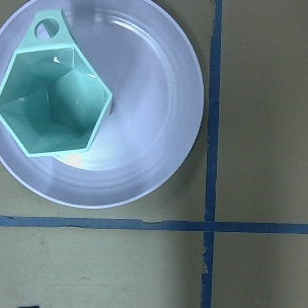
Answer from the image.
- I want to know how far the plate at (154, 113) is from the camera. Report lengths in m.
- 0.441 metres
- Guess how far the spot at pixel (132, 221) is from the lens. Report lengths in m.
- 0.455 metres
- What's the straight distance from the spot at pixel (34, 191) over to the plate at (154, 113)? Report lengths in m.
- 0.132 metres
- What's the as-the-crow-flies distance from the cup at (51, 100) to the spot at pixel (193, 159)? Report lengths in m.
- 0.146 metres
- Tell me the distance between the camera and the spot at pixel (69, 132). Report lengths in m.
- 0.431 metres
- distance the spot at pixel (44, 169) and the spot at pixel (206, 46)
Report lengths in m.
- 0.191 metres
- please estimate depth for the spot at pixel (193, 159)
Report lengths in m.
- 0.449 metres
